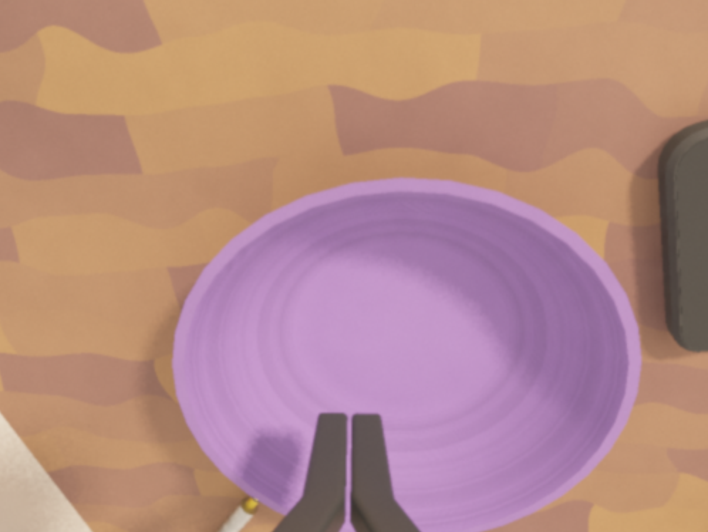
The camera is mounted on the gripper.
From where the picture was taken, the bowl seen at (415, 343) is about 18 cm away.
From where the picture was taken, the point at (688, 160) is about 15 cm away.
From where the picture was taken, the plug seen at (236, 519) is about 22 cm away.
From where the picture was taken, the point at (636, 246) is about 17 cm away.
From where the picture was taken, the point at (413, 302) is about 17 cm away.
